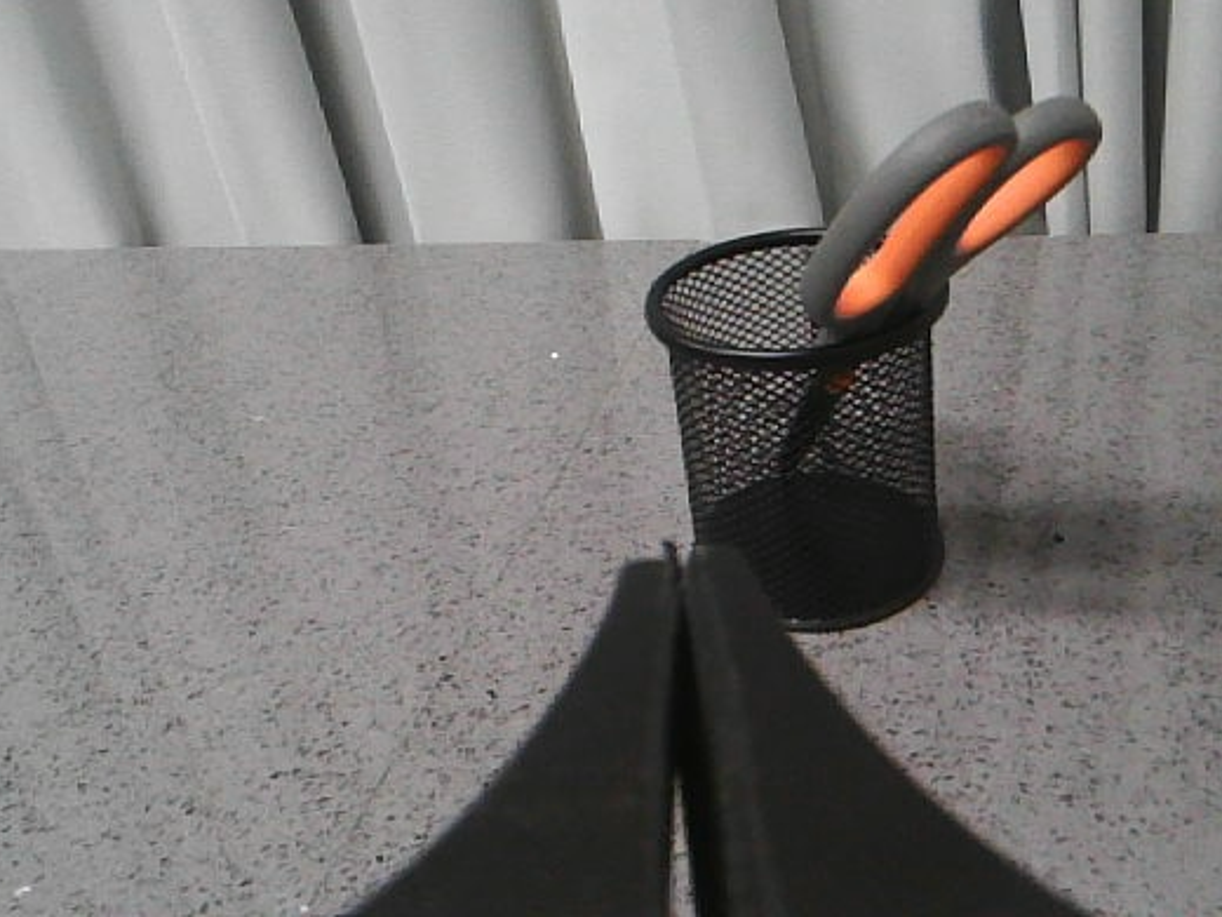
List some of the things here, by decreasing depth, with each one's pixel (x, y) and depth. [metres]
1. black mesh pen holder: [809, 457], 0.317 m
2. gray and orange scissors: [976, 172], 0.253 m

